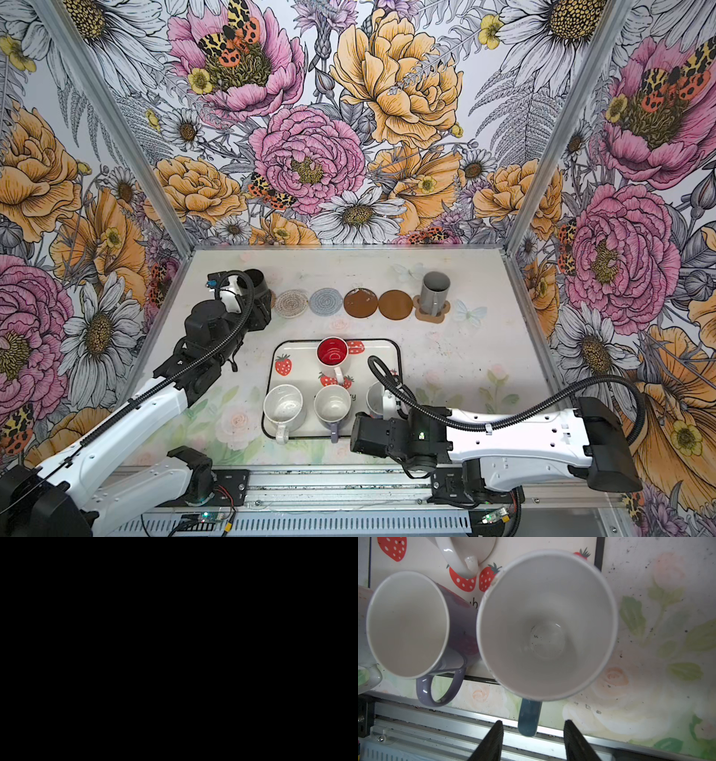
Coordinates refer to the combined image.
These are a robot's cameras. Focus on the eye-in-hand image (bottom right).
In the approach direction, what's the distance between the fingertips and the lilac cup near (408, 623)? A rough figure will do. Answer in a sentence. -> The fingertips would draw level with the lilac cup near (408, 623) after a forward move of 0.08 metres.
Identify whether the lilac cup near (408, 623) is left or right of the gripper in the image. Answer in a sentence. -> The lateral correction needed for the lilac cup near (408, 623) is to the left.
